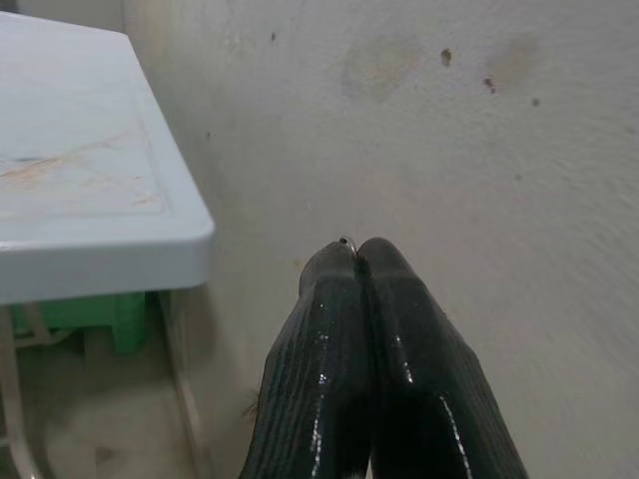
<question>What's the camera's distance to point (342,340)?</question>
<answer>It's roughly 61 millimeters from the lens.</answer>
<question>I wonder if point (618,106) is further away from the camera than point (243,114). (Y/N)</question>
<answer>N</answer>
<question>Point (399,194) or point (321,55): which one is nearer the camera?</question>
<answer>Point (399,194) is in front.</answer>
